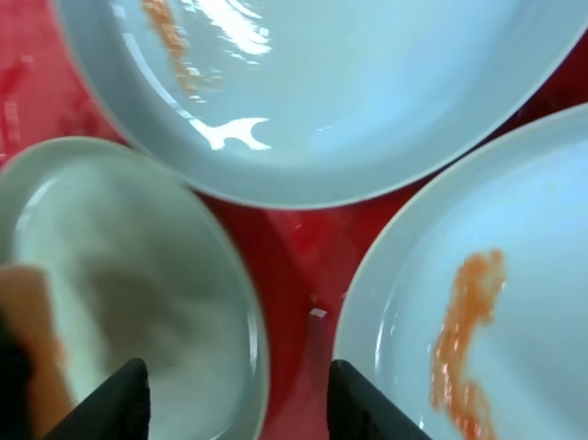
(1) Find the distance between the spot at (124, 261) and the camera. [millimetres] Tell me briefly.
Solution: Measured from the camera, the spot at (124, 261) is 216 mm away.
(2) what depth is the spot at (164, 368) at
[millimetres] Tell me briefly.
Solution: The spot at (164, 368) has a depth from the camera of 219 mm.
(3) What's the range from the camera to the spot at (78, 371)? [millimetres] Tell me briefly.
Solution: The distance from the camera to the spot at (78, 371) is 243 mm.
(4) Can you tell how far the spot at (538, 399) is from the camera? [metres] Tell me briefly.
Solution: From where the picture was taken, the spot at (538, 399) is about 0.163 m away.
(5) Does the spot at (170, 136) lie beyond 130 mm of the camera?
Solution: Yes
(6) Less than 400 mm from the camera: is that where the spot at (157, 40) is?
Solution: Yes
